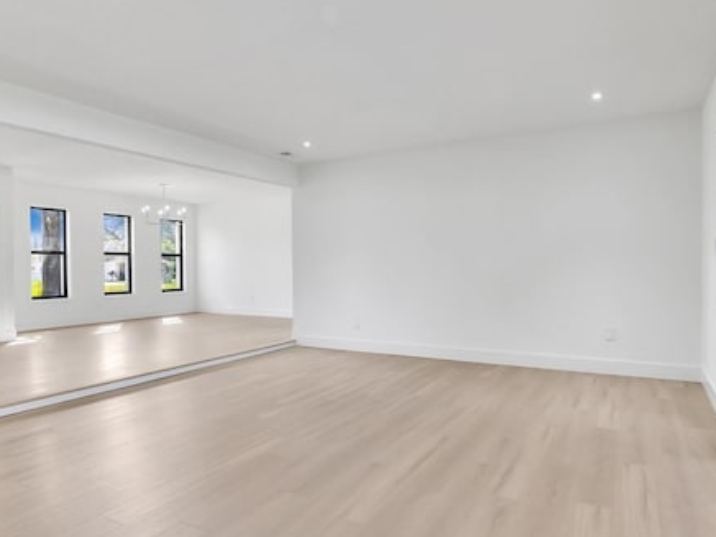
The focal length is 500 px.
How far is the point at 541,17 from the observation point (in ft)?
9.76

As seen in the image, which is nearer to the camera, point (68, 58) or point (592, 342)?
point (68, 58)

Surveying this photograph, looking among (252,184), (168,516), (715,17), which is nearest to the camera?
(168,516)

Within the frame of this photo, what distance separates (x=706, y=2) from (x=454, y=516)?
303 cm

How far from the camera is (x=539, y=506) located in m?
2.28

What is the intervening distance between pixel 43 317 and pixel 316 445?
723 centimetres

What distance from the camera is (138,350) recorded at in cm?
622

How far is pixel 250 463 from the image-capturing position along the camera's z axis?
279cm

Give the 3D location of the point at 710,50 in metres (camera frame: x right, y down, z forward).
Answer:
(2.35, -1.45, 3.46)

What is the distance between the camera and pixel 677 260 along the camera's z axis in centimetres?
478

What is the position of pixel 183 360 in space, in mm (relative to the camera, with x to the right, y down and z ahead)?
(-1981, 1047, 5539)

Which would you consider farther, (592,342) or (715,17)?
(592,342)

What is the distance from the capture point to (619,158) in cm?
504

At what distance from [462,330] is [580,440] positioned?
106 inches

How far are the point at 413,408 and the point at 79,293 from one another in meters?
7.31

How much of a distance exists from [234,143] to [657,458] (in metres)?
5.02

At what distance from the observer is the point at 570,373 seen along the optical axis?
512 cm

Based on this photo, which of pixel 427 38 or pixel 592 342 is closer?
pixel 427 38

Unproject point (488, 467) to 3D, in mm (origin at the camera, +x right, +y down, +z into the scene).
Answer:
(725, 1113, 2747)

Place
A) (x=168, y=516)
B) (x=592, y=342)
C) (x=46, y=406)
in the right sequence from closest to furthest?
(x=168, y=516)
(x=46, y=406)
(x=592, y=342)

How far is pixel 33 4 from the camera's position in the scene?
2.76 metres

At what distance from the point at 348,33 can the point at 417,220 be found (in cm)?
320

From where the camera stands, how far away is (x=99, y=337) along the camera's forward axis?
7374mm
